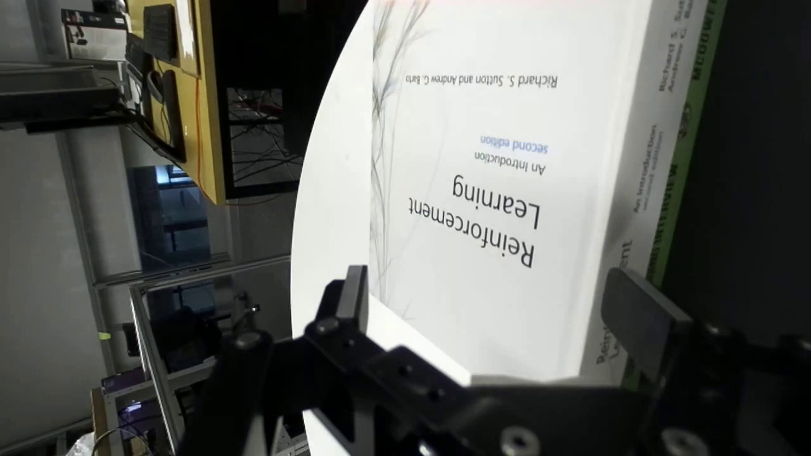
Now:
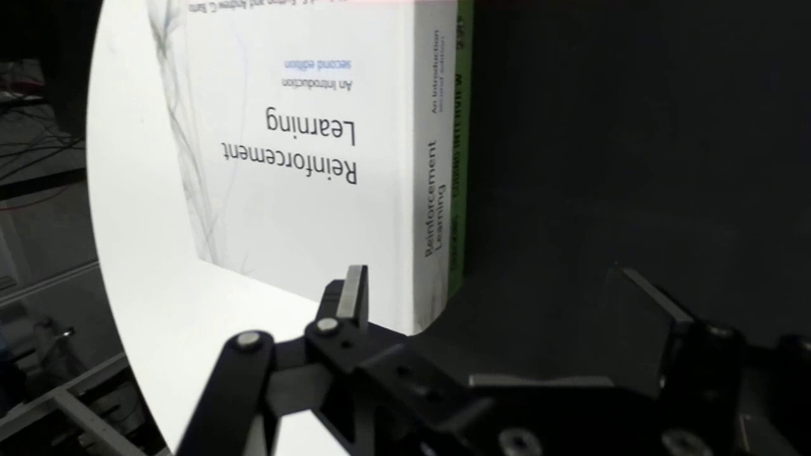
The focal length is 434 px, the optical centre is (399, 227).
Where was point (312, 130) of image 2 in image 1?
[494, 205]
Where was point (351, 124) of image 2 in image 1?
[536, 207]
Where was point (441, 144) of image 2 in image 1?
[638, 244]
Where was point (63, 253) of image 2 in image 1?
[266, 243]
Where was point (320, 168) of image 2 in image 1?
[496, 243]
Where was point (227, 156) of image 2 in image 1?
[411, 210]
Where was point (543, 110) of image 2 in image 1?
[783, 219]
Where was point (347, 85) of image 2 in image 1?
[540, 169]
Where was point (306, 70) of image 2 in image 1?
[501, 148]
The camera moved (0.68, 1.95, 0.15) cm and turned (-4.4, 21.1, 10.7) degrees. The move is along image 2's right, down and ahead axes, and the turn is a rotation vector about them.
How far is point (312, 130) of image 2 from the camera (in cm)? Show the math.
In image 1: (494, 205)
Lens distortion: small
Without the rotation = (494, 205) rotated by (4.4, -21.1, -10.7) degrees = (324, 169)
Parallax in y = 169 - 130 = 39 px
Pixels from centre = 169 - 227 = -58 px
Depth = (focal length * move down - pixels from centre * move ahead) / parallax = (434 * 1.95 - (-58) * 0.15) / 39 = (846.3 - (-8.7)) / 39 = 855 / 39 = 21.9 cm
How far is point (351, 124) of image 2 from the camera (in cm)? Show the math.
In image 1: (536, 207)
Lens distortion: small
Without the rotation = (536, 207) rotated by (4.4, -21.1, -10.7) degrees = (364, 165)
Parallax in y = 165 - 124 = 41 px
Pixels from centre = 165 - 227 = -62 px
Depth = (focal length * move down - pixels from centre * move ahead) / parallax = (434 * 1.95 - (-62) * 0.15) / 41 = (846.3 - (-9.3)) / 41 = 855.6 / 41 = 20.9 cm
